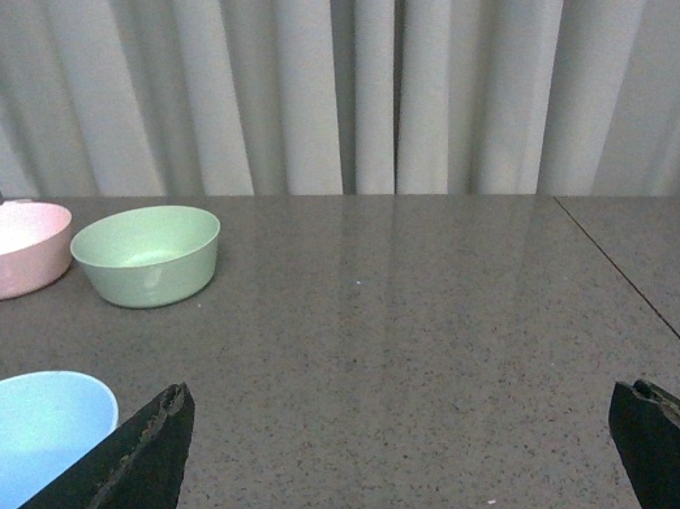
[request] Does the spot at (487, 26) lie beyond 100 centimetres of the camera? Return JSON.
[reply] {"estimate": false}
[request] please estimate depth for the spot at (448, 281)
(Unit: cm) Return JSON.
[reply] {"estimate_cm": 45}
[request] what's the gap in depth from the spot at (345, 371) to the spot at (654, 61)
(Unit: cm) Return JSON.
[reply] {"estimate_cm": 24}
[request] Quick check: how far is the spot at (197, 220) from the spot at (400, 11)? (Unit: cm) Return JSON.
[reply] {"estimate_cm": 31}
[request] Pick the farther one: the spot at (197, 220) or the spot at (400, 11). Return JSON.
[reply] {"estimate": "spot at (400, 11)"}
[request] Quick one: depth of the spot at (323, 383)? (Unit: cm) Return JSON.
[reply] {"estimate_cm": 33}
